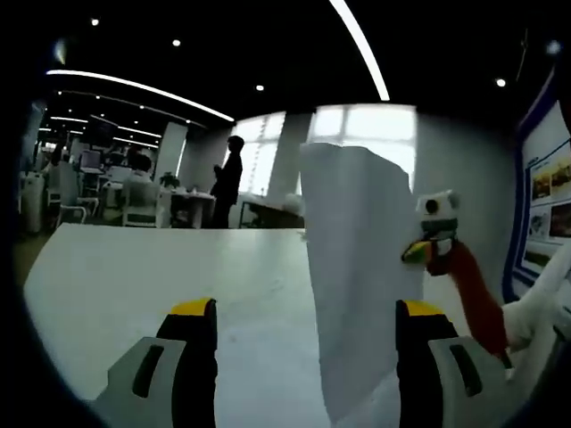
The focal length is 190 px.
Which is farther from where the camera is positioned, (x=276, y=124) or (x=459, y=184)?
(x=276, y=124)

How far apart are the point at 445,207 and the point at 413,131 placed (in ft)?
8.343

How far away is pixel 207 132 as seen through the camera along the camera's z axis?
15.988ft

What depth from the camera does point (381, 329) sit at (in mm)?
170

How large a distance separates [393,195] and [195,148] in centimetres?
624.9

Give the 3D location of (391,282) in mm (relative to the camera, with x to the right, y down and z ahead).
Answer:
(98, 75, 183)

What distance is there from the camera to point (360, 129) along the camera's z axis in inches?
100.21

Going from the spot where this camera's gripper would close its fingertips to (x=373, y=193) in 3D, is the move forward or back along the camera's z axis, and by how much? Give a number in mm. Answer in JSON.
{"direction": "forward", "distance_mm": 34}

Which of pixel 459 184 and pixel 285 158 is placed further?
pixel 285 158

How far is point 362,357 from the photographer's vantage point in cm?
15.3

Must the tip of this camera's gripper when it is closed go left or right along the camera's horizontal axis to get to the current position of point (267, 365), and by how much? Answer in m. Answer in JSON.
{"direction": "left", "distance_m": 0.049}

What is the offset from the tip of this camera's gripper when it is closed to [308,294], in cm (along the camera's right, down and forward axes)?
(1.6, 16.0, 34.0)

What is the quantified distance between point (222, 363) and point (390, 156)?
2691 millimetres

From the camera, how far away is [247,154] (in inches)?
153.80

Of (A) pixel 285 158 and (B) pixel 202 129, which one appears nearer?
(A) pixel 285 158

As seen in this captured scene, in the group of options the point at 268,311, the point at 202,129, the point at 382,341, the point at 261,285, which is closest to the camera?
the point at 382,341

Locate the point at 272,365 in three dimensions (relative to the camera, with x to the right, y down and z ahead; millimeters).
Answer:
(-44, 217, 204)

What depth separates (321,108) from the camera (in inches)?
114.06

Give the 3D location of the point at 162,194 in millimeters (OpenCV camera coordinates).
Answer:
(-2130, -301, 2257)

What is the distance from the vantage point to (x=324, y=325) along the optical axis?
0.445ft

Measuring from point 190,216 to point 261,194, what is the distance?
4.600ft

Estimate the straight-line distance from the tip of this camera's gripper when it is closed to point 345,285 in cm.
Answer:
4.3

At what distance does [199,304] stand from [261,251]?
2.214 ft

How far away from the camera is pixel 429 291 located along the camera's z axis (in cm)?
58.0

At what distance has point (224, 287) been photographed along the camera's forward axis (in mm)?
398

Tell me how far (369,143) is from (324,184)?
2715 mm

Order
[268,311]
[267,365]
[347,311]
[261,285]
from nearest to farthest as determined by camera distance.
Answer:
[347,311]
[267,365]
[268,311]
[261,285]
